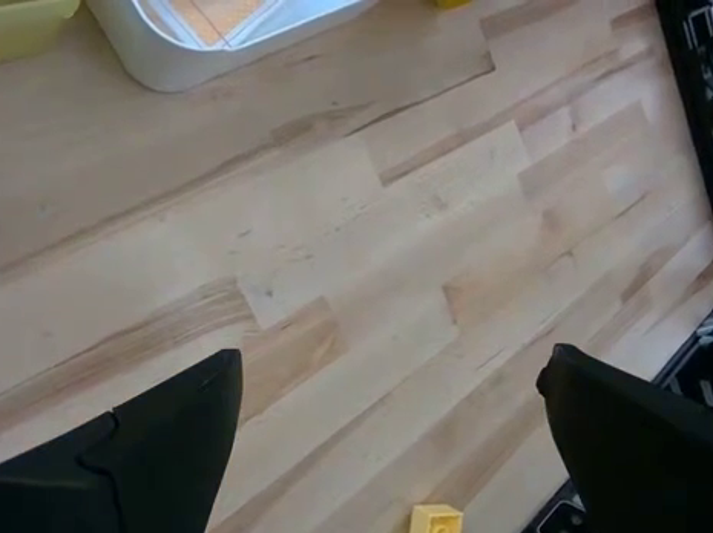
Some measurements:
[request] what's the side-to-side gap from the fingers to the small yellow building block seen at (437, 519)
Report lengths in centimetres.
[reply] 5.3 centimeters to the right
[request] How far in front of the tool tip does the small yellow building block seen at (437, 519) sit along the gripper's axis, ignoring sideways offset (centimetres)?
[reply] roughly 17.7 centimeters
[request] Homework: in the wrist camera image, how far above or below the gripper axis is the small yellow building block seen at (437, 519) (centimetres)?
[reply] 22.6 centimeters down
